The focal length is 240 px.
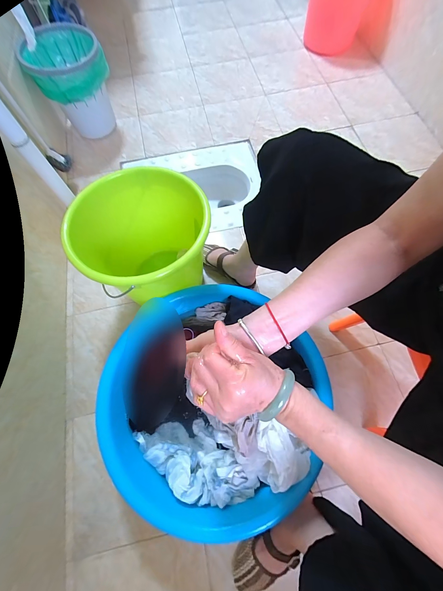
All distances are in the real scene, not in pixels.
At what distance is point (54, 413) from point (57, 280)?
15.41 inches

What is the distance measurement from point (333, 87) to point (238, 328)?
1.434m

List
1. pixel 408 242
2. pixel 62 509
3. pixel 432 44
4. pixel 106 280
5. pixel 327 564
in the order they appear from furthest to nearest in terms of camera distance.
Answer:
pixel 432 44 > pixel 62 509 > pixel 106 280 > pixel 327 564 > pixel 408 242

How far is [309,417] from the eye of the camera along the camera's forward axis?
260mm

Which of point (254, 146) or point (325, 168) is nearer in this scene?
point (325, 168)

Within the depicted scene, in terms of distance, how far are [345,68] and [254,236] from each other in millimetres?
1332

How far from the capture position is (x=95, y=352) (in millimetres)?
728

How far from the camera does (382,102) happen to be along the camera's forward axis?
43.17 inches

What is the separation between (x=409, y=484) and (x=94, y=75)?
1.264m

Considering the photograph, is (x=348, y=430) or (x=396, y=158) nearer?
(x=348, y=430)

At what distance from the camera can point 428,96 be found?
1.007 m

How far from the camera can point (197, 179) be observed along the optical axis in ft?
3.361

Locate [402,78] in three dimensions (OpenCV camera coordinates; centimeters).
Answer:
(79.3, -94.9, 106.2)

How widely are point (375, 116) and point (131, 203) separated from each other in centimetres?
116.4

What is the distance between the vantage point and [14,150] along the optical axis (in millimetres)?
672

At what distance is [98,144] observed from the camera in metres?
1.026

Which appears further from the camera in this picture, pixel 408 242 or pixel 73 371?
pixel 73 371

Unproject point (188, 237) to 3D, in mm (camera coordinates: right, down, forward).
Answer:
(-101, -179, 749)

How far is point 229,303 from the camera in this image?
60.5 cm

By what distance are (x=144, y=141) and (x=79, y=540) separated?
1.328 m

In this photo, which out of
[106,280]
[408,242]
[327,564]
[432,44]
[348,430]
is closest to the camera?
[348,430]

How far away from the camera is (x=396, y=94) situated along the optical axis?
1.096m

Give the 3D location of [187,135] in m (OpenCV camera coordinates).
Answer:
(-0.145, -0.685, 1.040)
